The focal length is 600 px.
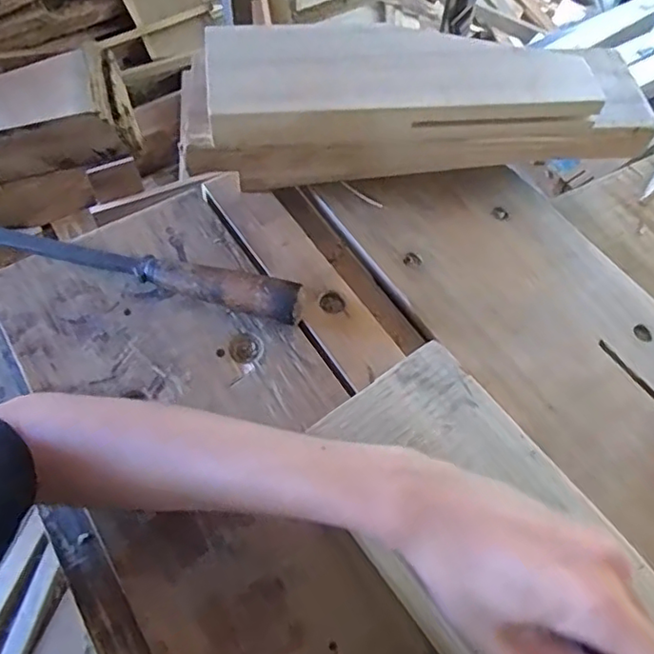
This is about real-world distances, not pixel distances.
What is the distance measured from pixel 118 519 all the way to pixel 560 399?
344 millimetres

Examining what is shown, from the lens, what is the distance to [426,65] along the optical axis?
513 mm

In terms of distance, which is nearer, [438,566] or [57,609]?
[438,566]

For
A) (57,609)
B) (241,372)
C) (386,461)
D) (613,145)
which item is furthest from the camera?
(57,609)

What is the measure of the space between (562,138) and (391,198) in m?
0.16

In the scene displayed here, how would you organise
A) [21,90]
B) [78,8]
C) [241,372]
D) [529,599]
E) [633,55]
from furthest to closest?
1. [78,8]
2. [21,90]
3. [633,55]
4. [241,372]
5. [529,599]

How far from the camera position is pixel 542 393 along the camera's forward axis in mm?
481

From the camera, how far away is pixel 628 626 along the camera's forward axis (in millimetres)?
237

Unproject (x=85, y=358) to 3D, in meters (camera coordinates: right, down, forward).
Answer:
(-0.190, 0.025, 0.473)

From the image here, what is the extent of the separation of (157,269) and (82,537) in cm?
21.1

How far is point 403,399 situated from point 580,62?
35.5cm

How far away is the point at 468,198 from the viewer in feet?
1.93

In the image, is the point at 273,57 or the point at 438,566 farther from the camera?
the point at 273,57

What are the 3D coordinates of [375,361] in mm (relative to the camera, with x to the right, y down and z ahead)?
(39, 27, 478)

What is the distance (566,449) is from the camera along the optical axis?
0.45 metres

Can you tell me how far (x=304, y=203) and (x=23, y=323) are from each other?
0.27 meters

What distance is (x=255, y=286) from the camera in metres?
0.48

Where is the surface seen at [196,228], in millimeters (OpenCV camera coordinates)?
(-118, -89, 545)

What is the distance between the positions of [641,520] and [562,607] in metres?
0.22

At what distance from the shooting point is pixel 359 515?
293 mm

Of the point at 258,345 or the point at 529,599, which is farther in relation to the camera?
the point at 258,345

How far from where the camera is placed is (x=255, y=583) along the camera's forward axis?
1.284ft

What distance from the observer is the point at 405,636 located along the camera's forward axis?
0.38m
